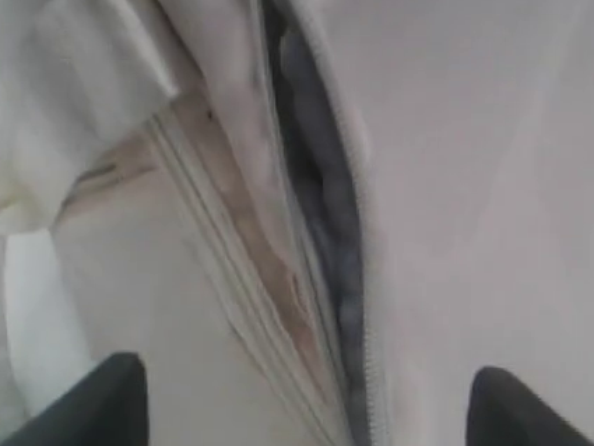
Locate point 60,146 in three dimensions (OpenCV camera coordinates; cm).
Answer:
(-6.3, -2.0, 18.5)

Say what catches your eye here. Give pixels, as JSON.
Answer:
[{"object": "dark slit", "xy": [322, 204]}]

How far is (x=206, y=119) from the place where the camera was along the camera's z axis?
0.173 metres

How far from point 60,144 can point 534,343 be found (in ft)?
0.637

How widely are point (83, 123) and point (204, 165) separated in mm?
33

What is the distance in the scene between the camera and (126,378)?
0.104 m

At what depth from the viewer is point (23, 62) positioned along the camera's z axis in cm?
17.9

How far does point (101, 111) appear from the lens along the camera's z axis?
173mm

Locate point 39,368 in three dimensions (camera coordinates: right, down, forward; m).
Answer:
(-0.112, 0.064, 0.305)

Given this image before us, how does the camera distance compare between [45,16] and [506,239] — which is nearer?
[45,16]

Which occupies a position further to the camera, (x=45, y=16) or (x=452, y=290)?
(x=452, y=290)

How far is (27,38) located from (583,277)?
0.226 m

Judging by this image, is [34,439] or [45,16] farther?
[45,16]

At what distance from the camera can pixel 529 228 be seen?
0.280 m

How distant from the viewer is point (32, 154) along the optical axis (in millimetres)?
193

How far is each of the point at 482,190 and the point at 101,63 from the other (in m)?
0.163

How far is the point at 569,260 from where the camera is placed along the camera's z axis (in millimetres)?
283

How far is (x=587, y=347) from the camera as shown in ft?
0.924
